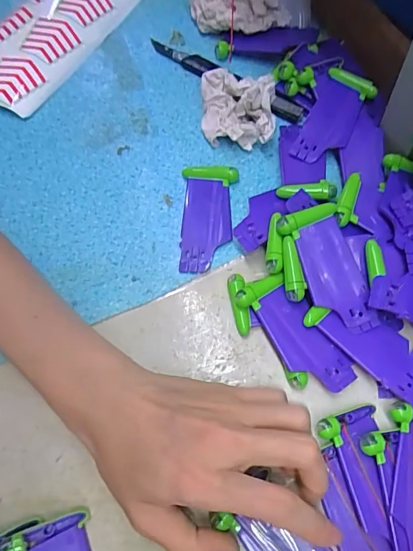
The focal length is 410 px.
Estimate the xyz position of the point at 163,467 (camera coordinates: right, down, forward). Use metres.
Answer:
(-0.021, 0.099, 0.213)

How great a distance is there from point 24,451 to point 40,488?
0.03 metres

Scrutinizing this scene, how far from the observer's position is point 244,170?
343 millimetres

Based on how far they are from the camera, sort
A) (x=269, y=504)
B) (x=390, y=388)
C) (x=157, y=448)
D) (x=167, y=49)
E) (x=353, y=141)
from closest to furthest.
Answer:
(x=269, y=504), (x=157, y=448), (x=390, y=388), (x=353, y=141), (x=167, y=49)

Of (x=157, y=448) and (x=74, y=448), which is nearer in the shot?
(x=157, y=448)

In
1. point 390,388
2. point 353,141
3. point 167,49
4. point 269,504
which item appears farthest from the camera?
point 167,49

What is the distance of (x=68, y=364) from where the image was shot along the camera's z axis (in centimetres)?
24.8

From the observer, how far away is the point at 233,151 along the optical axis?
347 mm

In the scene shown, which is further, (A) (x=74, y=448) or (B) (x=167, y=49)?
(B) (x=167, y=49)

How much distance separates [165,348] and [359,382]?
13.3 cm

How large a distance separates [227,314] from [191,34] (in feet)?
0.93

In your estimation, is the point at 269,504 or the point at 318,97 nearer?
the point at 269,504

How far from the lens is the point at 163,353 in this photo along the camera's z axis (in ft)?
0.94

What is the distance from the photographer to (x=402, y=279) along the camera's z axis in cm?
25.4

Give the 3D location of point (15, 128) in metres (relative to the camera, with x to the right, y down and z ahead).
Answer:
(-0.156, -0.122, 0.375)

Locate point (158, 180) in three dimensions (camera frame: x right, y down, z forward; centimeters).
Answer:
(-3.6, -7.6, 34.4)

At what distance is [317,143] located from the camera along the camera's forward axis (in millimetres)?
322

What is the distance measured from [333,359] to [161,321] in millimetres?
121

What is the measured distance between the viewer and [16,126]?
0.38m

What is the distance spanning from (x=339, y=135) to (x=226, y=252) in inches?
5.16

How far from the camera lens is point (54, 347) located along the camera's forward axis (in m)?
0.25

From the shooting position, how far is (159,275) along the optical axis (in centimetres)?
30.9

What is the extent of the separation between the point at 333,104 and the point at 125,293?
8.77 inches
